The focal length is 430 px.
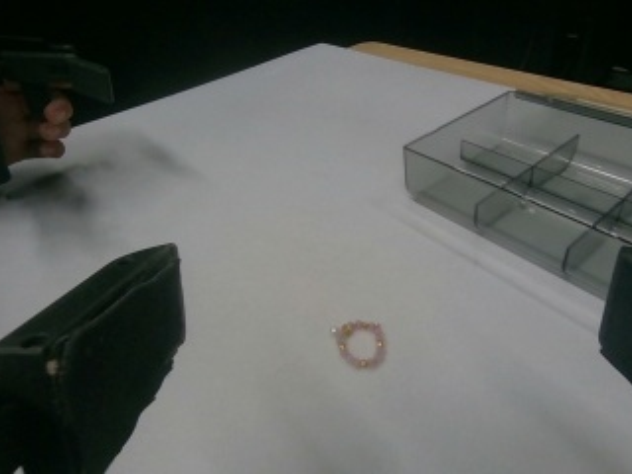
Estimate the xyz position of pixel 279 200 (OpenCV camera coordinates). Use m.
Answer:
(-0.028, -0.028, 0.338)

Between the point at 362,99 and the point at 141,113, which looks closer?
the point at 362,99

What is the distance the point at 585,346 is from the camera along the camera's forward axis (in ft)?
0.66

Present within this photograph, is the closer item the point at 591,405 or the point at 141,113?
the point at 591,405

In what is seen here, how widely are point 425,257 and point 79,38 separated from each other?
52.6cm

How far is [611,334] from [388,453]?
125 mm

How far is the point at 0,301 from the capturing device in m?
0.29

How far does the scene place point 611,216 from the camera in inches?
9.46

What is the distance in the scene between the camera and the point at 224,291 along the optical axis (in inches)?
10.62

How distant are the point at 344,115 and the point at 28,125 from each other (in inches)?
11.06

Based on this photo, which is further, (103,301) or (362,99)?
(362,99)

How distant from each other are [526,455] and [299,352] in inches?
4.48

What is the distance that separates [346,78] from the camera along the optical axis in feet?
1.74

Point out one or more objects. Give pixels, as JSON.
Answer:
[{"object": "small pink beaded ring", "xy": [358, 344]}]

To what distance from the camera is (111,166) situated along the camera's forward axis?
425 mm

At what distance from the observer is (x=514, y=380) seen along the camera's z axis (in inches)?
7.60

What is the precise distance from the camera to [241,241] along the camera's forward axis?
0.31 m

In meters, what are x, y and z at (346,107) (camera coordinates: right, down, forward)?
(0.033, -0.139, 0.459)
